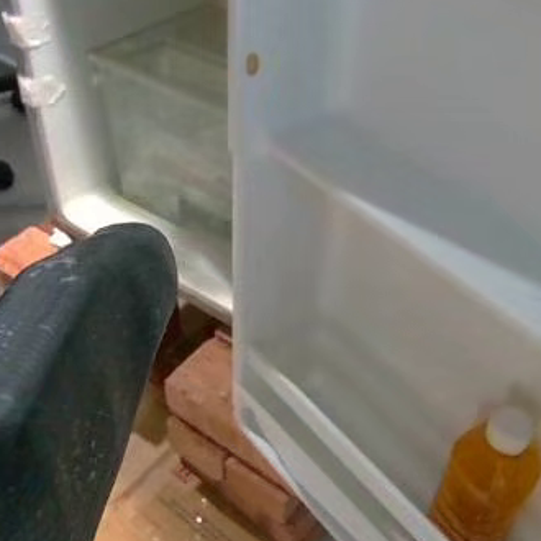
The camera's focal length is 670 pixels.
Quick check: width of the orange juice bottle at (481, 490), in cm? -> roughly 5.8 cm
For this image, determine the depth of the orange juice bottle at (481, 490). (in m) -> 0.476 m.
